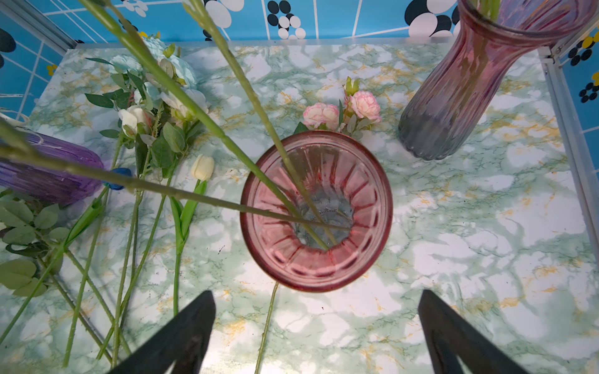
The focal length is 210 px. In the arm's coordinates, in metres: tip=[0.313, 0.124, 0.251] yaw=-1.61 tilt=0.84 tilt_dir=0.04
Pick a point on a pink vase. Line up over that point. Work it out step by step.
Pink vase: pixel (291, 264)
Where the gripper would land: (316, 295)
Offset right in the image ≈ -0.017 m
Offset up in the image ≈ 0.016 m
Image right, in the arm's axes = (cos(yaw), sin(yaw)) = (cos(-1.61), sin(-1.61)) = (-0.039, -0.999)
Image up, in the arm's axes = (-sin(yaw), cos(yaw)) = (0.999, -0.039)
Move = offset right × image right + offset up × image up = -0.017 × (-0.039, -0.999) + 0.016 × (0.999, -0.039) = (0.017, 0.016) m
Goal = tip + move = (0.313, 0.124) + (0.017, 0.016) = (0.330, 0.140) m
Distance to move = √(0.017² + 0.016²) = 0.023 m
Already lined up (within 0.02 m)? 0.023 ≥ 0.02, so no
